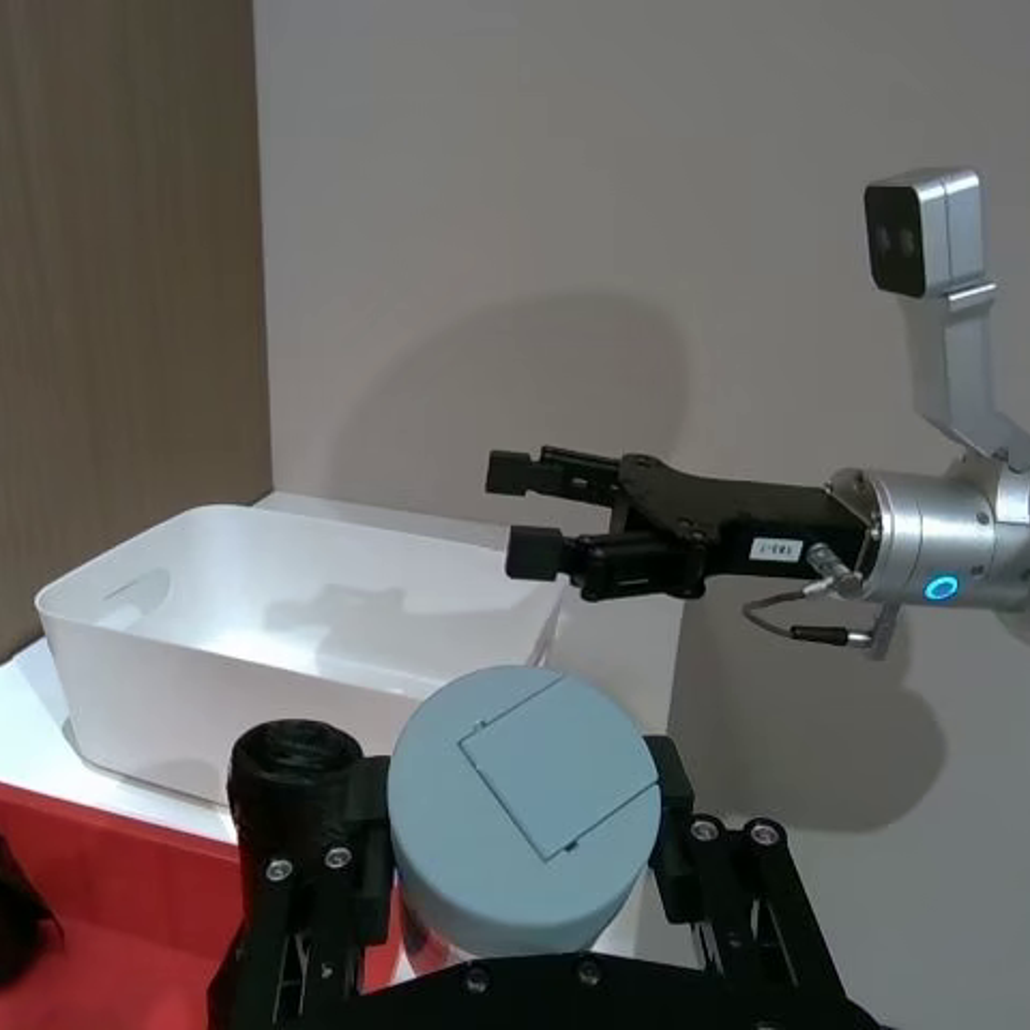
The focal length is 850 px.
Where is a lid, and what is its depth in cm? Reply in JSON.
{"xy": [526, 805], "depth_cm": 15.1}
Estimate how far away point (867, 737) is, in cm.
91.2
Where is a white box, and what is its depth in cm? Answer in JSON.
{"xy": [230, 621], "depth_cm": 67.1}
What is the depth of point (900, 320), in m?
0.75
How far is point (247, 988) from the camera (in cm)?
12.9
